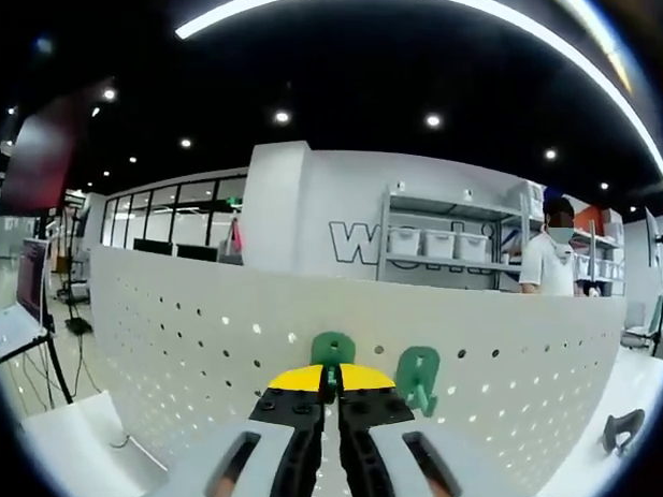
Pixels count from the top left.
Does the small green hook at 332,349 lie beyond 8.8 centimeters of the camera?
yes

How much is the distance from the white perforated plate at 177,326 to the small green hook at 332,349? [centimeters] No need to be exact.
roughly 13 centimeters

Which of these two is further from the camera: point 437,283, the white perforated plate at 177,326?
point 437,283

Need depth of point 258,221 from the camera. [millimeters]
roughly 2501 millimeters

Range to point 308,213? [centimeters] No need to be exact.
roughly 267 centimeters

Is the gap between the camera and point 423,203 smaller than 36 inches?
no

